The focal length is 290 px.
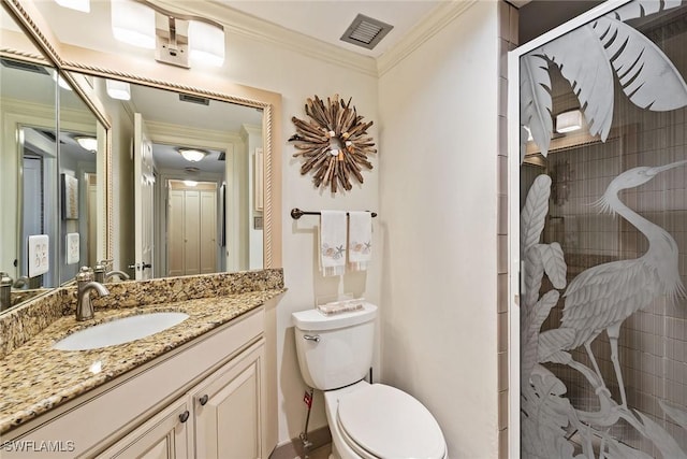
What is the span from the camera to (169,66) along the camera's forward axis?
1.34m

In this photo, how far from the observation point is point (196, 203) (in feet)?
4.80

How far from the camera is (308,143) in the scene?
5.38ft

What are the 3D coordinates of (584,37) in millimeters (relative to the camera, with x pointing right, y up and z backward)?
(825, 658, -995)

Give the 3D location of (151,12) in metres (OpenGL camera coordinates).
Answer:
(-0.81, 0.92, -1.23)

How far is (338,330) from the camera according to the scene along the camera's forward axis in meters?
1.50

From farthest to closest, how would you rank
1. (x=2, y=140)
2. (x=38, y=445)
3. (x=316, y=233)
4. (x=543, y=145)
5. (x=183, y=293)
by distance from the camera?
(x=316, y=233), (x=183, y=293), (x=543, y=145), (x=2, y=140), (x=38, y=445)

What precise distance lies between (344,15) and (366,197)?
37.6 inches

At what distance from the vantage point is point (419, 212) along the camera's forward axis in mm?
1585

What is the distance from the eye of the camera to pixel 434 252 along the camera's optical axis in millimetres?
1494

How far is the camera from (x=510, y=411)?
119cm

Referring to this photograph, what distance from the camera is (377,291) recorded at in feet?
6.18

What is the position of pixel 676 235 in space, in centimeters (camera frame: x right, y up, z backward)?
(94, -2, -82)

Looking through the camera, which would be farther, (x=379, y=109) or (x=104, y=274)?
(x=379, y=109)

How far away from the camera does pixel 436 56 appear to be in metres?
1.47

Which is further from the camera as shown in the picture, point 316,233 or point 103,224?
point 316,233

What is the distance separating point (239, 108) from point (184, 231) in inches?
27.1

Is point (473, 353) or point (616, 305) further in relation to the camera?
point (473, 353)

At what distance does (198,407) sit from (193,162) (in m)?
1.07

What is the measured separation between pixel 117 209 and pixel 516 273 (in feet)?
5.69

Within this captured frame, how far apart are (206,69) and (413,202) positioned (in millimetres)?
1247

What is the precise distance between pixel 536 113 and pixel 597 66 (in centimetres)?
21

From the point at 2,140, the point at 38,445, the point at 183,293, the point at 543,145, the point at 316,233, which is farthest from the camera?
the point at 316,233
